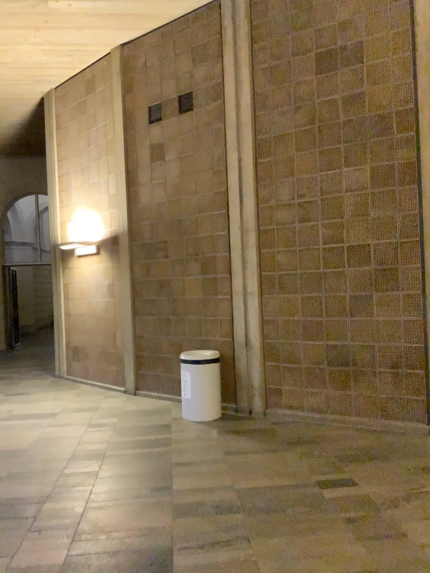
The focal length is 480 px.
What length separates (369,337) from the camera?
4777mm

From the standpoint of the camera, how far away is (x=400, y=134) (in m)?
4.58

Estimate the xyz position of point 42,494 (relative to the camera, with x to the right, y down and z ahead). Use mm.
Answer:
(-1230, 1539, 3430)

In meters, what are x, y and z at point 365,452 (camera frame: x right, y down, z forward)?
(1.29, 1.46, 4.07)

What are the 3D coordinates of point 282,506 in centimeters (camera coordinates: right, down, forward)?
(45, 149, 316)

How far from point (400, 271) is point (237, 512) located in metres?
2.74

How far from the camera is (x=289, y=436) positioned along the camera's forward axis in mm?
4551

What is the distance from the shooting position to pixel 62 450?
171 inches

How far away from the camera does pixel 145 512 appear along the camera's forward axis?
3139 mm

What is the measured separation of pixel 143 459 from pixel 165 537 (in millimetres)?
1282

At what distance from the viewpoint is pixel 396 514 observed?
298 cm

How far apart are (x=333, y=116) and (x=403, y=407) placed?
9.86ft

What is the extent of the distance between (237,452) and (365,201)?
2.69 metres

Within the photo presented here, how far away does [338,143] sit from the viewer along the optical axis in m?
4.91

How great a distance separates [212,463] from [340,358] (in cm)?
179

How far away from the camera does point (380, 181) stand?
468cm

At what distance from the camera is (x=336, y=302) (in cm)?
495
